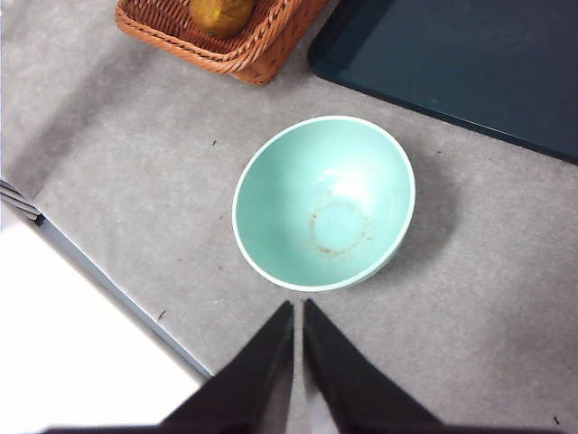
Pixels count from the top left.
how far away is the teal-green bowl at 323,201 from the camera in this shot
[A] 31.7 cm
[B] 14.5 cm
[A] 31.7 cm
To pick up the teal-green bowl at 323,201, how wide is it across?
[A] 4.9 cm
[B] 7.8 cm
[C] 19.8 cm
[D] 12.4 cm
[D] 12.4 cm
